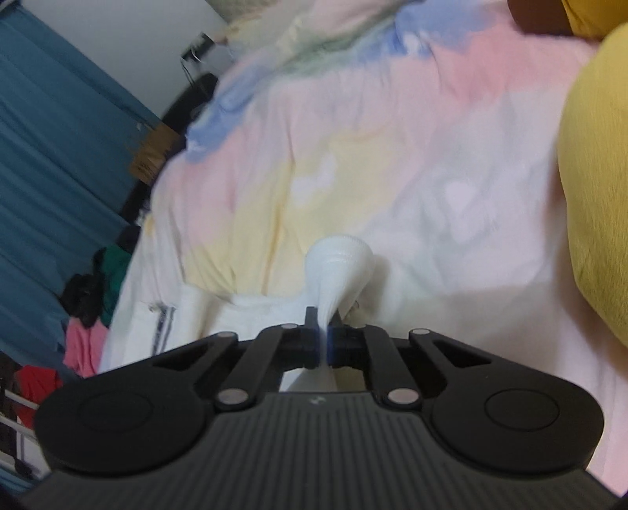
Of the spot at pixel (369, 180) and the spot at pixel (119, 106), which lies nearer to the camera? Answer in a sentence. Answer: Comparing how far the spot at pixel (369, 180) and the spot at pixel (119, 106) are from the camera, the nearer is the spot at pixel (369, 180).
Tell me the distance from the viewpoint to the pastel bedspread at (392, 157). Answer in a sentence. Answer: The range from the camera to the pastel bedspread at (392, 157) is 0.256m.
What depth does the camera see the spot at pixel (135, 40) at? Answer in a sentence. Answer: Seen from the camera, the spot at pixel (135, 40) lies at a depth of 1.068m.
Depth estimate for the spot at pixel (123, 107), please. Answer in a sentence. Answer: The depth of the spot at pixel (123, 107) is 1.497m.
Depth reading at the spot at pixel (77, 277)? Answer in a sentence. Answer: The camera sees the spot at pixel (77, 277) at a depth of 1.116m.
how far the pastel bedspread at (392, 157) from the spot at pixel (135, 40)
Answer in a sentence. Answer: The Euclidean distance from the pastel bedspread at (392, 157) to the spot at pixel (135, 40) measures 1.725m.
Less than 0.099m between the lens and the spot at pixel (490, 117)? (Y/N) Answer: N
